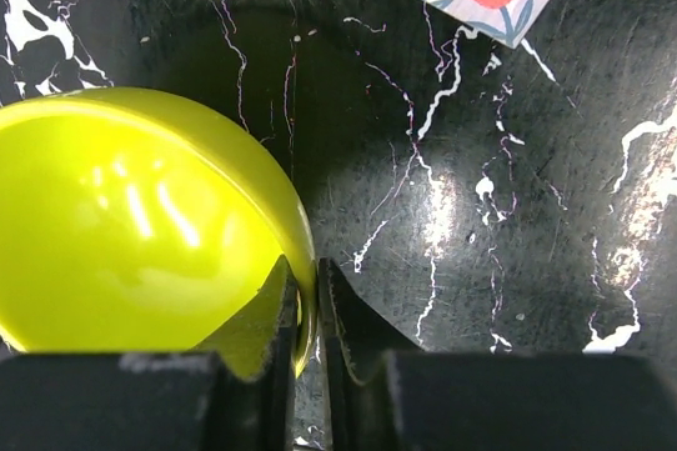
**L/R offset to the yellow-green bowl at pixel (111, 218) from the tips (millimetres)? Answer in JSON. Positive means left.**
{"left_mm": 71}

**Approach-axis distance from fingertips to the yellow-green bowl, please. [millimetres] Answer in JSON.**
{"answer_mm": 27}

